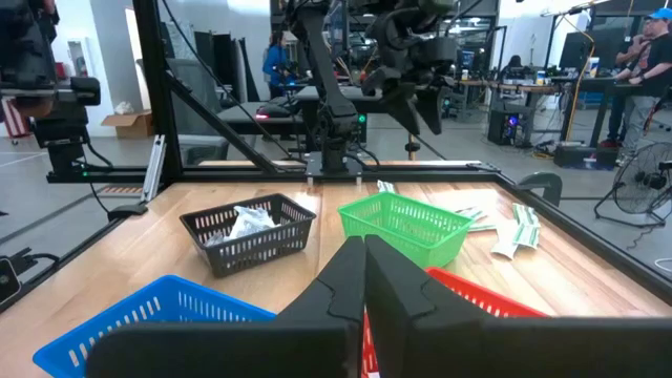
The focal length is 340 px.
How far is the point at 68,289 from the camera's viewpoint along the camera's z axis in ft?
1.317

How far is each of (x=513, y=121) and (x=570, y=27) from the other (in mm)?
1036

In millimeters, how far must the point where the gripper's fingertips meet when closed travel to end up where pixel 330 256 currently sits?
368

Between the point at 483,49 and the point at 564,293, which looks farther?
the point at 483,49

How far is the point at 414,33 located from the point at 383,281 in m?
0.536

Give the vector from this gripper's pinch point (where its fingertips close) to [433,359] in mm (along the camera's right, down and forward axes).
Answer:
(4, 7, -57)

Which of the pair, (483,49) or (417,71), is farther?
(483,49)

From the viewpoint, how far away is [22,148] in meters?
3.711

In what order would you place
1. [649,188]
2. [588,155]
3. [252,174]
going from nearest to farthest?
[252,174] → [649,188] → [588,155]

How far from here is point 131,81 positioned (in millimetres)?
4141

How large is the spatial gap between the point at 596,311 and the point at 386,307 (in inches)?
16.49

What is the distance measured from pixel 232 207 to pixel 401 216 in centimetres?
25.8

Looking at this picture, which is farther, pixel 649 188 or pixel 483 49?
pixel 483 49

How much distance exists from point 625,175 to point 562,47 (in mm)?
1697

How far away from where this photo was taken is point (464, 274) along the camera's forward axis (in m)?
0.437

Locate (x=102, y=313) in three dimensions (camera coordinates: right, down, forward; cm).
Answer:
(-19.1, 10.1, 27.7)

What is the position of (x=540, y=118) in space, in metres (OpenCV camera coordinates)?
(2.264, -0.799, 3.739)

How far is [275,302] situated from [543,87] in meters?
3.866

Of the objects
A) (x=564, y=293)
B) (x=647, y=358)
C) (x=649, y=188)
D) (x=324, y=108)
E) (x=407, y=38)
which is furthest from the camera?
(x=649, y=188)

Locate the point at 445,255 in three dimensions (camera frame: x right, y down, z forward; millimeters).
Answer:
(141, 83, 435)

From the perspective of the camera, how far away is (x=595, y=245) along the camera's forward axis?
1.595 feet

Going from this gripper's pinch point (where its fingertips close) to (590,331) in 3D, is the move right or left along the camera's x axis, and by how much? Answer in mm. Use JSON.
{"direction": "right", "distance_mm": 16}

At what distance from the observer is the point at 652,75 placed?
9.053 feet

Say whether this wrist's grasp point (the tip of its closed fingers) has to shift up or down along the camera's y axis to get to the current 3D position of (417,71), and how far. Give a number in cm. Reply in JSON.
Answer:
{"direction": "up", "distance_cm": 20.3}

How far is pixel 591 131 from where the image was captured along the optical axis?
3.747 metres

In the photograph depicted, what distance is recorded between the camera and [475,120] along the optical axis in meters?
4.485

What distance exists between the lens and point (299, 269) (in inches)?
17.38
